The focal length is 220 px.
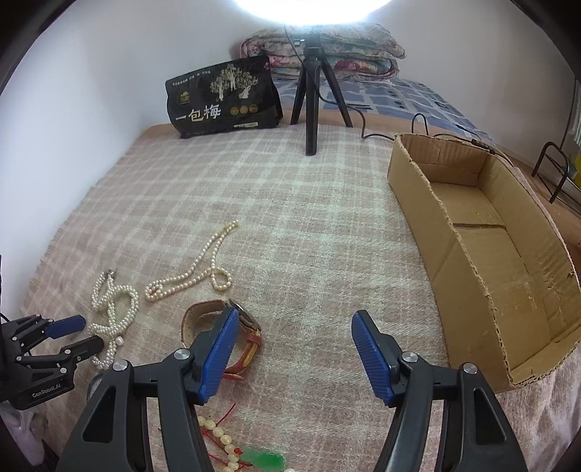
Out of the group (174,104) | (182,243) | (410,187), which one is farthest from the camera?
(174,104)

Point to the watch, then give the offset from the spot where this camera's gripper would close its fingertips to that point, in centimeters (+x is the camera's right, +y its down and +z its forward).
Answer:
[203,316], offset (-7.1, 1.4, 3.2)

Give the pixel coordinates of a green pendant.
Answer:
(265,458)

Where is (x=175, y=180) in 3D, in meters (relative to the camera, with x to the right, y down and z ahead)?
(-0.178, -0.109, 0.295)

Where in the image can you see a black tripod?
[312, 94]

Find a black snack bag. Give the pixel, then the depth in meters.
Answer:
(225, 98), 0.339 meters

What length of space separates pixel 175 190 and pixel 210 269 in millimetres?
165

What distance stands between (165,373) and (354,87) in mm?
951

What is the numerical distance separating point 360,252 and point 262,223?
99mm

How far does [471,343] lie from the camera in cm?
9.6

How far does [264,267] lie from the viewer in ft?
0.623

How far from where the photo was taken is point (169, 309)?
17.2 centimetres

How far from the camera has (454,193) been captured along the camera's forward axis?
0.734 ft

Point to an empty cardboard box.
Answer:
[508,254]

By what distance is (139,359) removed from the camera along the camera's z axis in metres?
0.144

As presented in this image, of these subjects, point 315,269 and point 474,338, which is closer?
point 474,338

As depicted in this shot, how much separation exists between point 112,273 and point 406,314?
11.92 inches

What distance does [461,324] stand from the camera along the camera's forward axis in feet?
0.363

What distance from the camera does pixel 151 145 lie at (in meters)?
0.421

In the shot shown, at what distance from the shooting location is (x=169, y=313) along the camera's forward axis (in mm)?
170

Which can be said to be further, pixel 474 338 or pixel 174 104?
pixel 174 104

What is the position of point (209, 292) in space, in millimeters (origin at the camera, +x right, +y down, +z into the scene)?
(-70, 34, 180)
